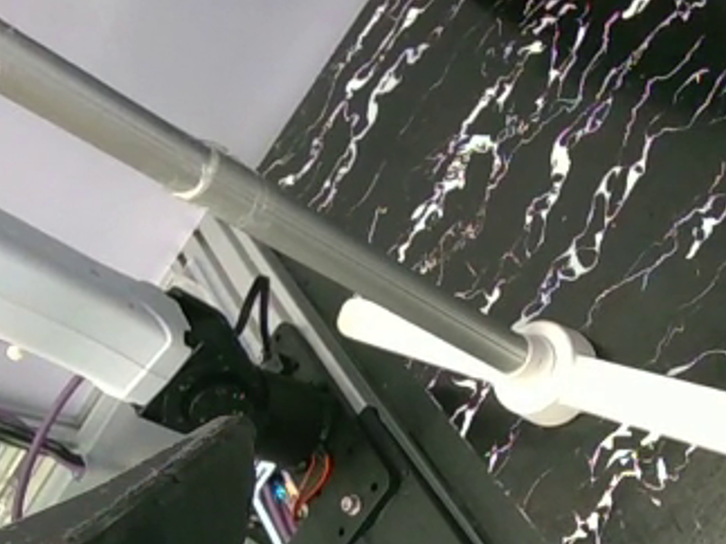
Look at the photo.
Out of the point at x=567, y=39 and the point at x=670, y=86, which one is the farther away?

The point at x=567, y=39.

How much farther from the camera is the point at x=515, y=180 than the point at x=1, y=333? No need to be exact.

Around 0.11 meters.

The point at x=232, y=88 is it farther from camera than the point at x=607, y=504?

Yep.

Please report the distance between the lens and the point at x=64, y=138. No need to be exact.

Around 0.81 meters.

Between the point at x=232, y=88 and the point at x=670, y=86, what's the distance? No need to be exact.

Around 0.44 meters.

